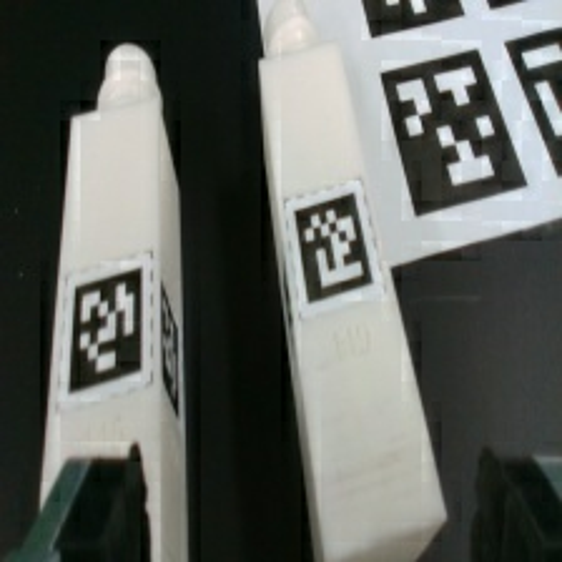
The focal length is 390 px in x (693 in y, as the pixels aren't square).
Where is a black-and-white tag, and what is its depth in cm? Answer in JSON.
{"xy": [332, 252], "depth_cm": 12.0}
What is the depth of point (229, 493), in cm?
12.8
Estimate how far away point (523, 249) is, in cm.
15.2
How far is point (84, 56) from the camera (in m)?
0.195
